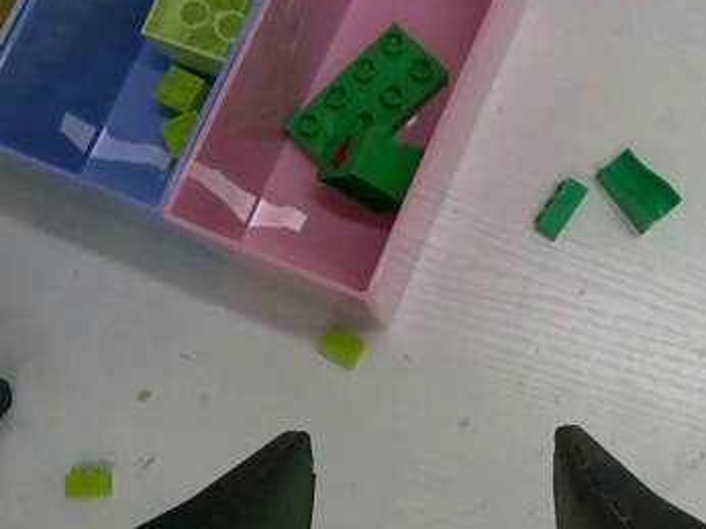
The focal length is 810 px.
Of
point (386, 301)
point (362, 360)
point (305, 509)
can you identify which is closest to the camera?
point (305, 509)

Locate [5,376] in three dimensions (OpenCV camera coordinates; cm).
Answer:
(-14.1, 4.7, 34.6)

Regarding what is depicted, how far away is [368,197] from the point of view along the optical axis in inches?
12.55

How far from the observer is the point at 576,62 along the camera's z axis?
343 millimetres

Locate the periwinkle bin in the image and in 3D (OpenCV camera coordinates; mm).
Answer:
(111, 80), at (-98, -74, 353)

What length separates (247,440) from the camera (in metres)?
0.327

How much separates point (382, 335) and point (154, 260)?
0.329 feet

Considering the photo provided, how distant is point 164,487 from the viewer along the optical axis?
0.327 metres

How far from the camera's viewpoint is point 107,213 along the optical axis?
354 mm

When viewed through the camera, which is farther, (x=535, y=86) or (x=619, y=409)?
(x=535, y=86)

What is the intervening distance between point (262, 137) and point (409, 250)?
7.4cm

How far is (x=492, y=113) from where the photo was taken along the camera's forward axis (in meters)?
0.342

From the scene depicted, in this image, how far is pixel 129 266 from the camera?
34.9 cm

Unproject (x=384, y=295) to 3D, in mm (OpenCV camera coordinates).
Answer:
(11, 11, 283)

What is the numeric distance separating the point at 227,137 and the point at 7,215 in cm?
12.3

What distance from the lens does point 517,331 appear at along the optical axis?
0.322 meters

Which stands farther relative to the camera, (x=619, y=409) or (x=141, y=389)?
(x=141, y=389)

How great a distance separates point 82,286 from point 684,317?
0.248m
